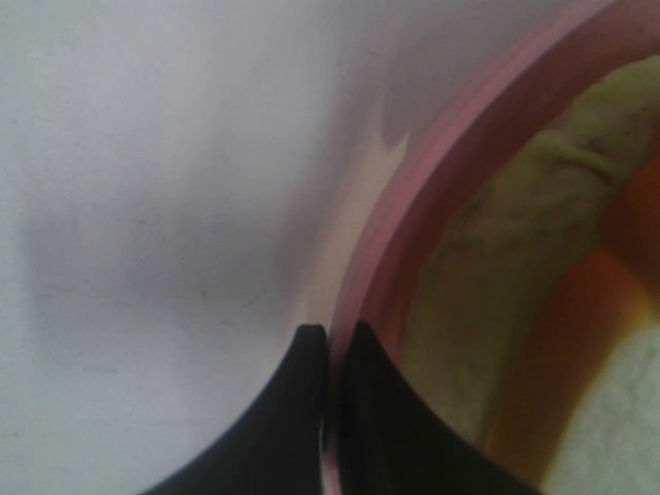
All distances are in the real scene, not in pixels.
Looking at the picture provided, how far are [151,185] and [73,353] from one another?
0.149 ft

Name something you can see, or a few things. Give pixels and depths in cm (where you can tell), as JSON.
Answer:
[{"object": "round pink plate", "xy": [413, 217]}, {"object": "sandwich", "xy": [495, 259], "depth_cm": 11.3}]

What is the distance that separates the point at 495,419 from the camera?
0.120 meters

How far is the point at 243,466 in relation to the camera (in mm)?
65

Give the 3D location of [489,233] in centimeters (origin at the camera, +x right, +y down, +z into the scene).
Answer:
(3.4, 0.1, 11.2)

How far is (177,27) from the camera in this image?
10.7 cm

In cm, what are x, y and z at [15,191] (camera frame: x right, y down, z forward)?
(-6.7, -0.8, 11.0)

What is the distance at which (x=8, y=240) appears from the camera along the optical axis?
0.113m

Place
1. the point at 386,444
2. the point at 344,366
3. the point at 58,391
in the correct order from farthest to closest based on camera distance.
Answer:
the point at 58,391 → the point at 344,366 → the point at 386,444

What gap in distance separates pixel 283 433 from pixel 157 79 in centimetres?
7.6

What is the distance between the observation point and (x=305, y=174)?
0.397 ft

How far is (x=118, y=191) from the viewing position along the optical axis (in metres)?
0.114

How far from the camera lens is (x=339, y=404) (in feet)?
0.345

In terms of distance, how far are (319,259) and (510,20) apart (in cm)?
7.2

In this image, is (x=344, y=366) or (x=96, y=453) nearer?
(x=344, y=366)

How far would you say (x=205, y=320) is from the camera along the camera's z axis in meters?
0.127

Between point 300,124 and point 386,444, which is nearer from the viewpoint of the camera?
point 386,444

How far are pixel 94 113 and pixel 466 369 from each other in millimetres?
99
